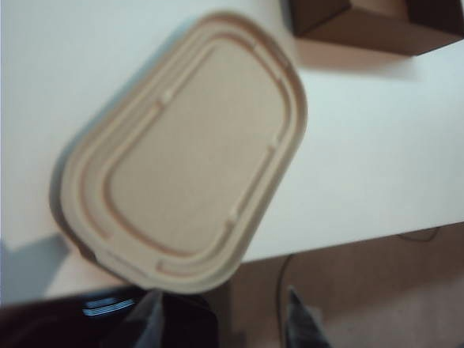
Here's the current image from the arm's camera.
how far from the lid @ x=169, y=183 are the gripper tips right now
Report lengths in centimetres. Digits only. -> 14.3
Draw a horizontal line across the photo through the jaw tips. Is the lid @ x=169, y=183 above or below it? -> above
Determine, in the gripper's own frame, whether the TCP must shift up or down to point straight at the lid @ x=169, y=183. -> down
